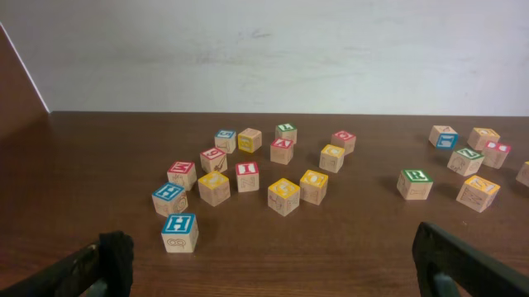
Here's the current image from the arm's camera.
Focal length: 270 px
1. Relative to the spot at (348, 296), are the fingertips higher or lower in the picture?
higher
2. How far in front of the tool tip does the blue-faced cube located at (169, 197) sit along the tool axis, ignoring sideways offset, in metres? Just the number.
0.201
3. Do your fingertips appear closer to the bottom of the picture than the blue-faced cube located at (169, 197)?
yes
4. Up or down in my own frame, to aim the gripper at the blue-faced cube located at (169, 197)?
down
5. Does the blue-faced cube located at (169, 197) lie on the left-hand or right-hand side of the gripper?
left
